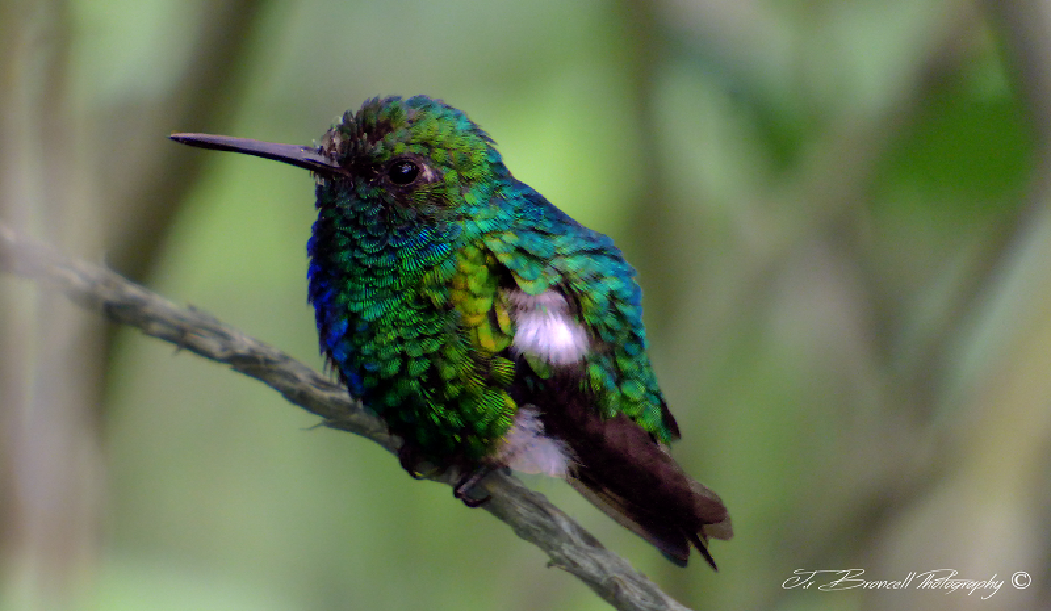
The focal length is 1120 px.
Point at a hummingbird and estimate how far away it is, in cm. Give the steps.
Position in the image: (486, 321)
Opposite edges: (222, 135), (715, 565)
Span in pixels = √((715 − 222)² + (565 − 135)²) = 654 px
Real span ≈ 6.5 cm
Distance from the camera = focal length × real span / span in pixels = 1120 × 6.5 / 654 = 11.1 cm
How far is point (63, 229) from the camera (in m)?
0.134
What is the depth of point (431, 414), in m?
0.112
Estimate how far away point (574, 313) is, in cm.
11.1
